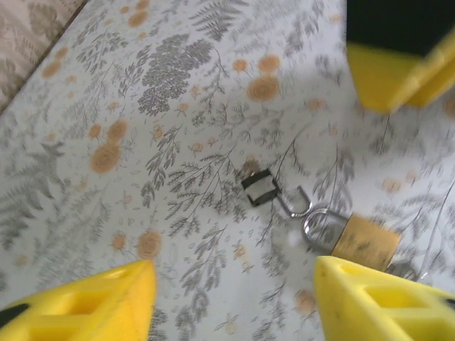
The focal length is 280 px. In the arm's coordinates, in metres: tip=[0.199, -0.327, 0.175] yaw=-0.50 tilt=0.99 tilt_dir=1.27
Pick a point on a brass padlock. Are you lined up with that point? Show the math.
Brass padlock: at (365, 244)
Going straight down, the gripper lands at: (290, 302)
Offset right in the picture ≈ 0.064 m
Offset up in the picture ≈ 0.039 m
Picture right, in the arm's axes = (cos(yaw), sin(yaw)) = (cos(-0.50), sin(-0.50)) = (0.878, -0.479)
Picture up, in the arm's axes = (-sin(yaw), cos(yaw)) = (0.479, 0.878)
Move = offset right · picture right + offset up · picture up = 0.064 · (0.878, -0.479) + 0.039 · (0.479, 0.878) = (0.075, 0.004) m
New position = tip + move = (0.199, -0.327) + (0.075, 0.004) = (0.274, -0.323) m
Distance to move = √(0.075² + 0.004²) = 0.075 m
Lined up (within 0.02 m)? 0.075 ≥ 0.02, so no
